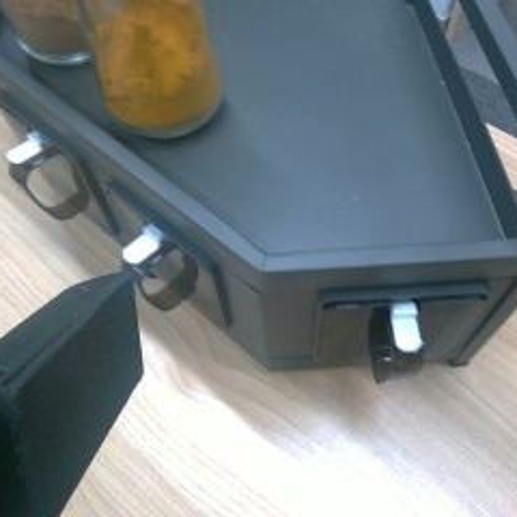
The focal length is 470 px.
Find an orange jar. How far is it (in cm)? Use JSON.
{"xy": [154, 59], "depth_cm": 20.7}
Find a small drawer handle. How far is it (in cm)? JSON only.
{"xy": [403, 326], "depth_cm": 21.0}
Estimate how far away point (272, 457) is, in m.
0.270
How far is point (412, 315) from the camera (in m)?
0.212
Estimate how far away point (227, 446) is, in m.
0.271
